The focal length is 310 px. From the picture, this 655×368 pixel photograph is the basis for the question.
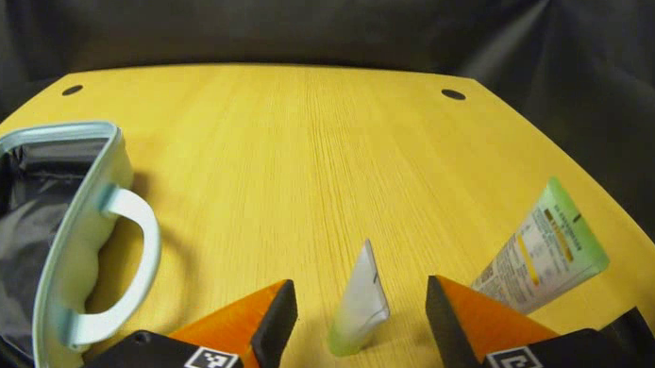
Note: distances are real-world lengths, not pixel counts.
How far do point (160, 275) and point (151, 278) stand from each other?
5.9 cm

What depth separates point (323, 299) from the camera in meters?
0.209

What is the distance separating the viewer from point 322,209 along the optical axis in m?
0.288

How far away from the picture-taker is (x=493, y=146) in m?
0.412

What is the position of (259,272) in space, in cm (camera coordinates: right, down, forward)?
(-5.5, 7.9, 22.5)

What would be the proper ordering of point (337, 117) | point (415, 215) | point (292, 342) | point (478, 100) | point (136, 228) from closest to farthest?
1. point (292, 342)
2. point (136, 228)
3. point (415, 215)
4. point (337, 117)
5. point (478, 100)

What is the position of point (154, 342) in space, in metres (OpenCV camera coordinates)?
(-0.061, 0.063, 0.078)

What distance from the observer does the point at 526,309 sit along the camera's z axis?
0.358ft

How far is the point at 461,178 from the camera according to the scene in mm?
344

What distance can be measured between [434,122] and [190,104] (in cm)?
39.7

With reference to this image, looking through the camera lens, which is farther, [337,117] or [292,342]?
[337,117]

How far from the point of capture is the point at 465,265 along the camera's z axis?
0.791 feet

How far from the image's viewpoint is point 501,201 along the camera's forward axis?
12.34 inches

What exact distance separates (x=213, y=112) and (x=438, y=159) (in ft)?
1.084

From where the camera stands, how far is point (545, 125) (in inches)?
24.22

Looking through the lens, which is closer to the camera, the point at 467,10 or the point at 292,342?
the point at 292,342

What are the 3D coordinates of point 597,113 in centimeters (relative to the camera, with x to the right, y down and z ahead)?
(70.9, -19.4, 53.8)

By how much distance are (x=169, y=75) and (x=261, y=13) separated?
9.37 inches

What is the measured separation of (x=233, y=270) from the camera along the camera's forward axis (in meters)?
0.223

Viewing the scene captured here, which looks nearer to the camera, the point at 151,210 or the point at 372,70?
the point at 151,210

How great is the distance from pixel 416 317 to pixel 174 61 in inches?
27.56

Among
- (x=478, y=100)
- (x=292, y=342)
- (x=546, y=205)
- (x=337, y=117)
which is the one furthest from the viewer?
(x=478, y=100)

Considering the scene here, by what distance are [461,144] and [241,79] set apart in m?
0.412
